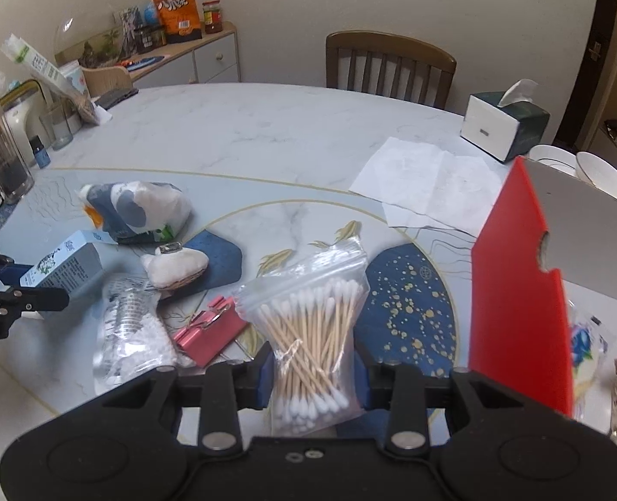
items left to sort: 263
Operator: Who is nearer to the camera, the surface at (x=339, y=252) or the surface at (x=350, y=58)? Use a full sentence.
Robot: Checking the surface at (x=339, y=252) against the surface at (x=350, y=58), the one with less depth is the surface at (x=339, y=252).
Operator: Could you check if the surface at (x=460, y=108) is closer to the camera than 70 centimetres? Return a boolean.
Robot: False
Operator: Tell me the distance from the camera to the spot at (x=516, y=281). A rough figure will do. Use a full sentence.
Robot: By my estimate, the spot at (x=516, y=281) is 16 centimetres from the camera.
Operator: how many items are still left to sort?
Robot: there are 263 items left to sort.
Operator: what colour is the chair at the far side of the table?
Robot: the chair is brown.
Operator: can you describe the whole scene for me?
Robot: a gripper is reaching over a marble-look table, with a clear bag of cotton swabs between its jaws. other small items are scattered to the left, including a small light blue box and a red clip, and an open red box sits on the right. further back there are some white tissues, a tissue box, a wooden chair and a cabinet with jars on it.
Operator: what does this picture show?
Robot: it shows a gripper at a cluttered table with a clear zip bag of cotton swabs between its jaws.
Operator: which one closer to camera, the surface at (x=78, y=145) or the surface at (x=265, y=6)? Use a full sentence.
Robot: Looking at the surface at (x=78, y=145) and the surface at (x=265, y=6), the camera sits closer to the surface at (x=78, y=145).
